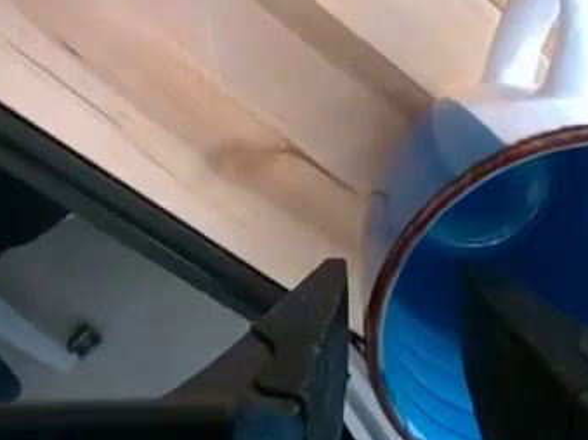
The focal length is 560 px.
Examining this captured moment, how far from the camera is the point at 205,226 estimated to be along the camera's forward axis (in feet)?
0.739

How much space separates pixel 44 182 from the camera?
0.706ft

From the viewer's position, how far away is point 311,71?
7.68 inches

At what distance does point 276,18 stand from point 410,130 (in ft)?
0.198

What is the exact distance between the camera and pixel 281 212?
21.9 cm

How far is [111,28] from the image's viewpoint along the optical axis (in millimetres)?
195

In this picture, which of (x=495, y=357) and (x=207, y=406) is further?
(x=495, y=357)

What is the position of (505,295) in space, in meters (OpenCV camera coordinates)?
(0.033, 0.012, 0.085)

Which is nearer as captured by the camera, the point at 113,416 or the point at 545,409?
the point at 113,416

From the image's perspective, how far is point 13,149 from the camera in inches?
8.42

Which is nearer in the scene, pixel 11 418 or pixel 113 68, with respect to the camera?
pixel 11 418

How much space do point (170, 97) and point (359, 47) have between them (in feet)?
0.227

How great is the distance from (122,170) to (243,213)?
0.048 m

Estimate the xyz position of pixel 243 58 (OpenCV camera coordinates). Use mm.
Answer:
(-17, -56, 195)

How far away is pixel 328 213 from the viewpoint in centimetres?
21.6

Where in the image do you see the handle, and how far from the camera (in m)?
(562,4), 0.110 m

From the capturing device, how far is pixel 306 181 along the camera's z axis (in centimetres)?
21.1

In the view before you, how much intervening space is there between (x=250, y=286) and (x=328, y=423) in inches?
6.03
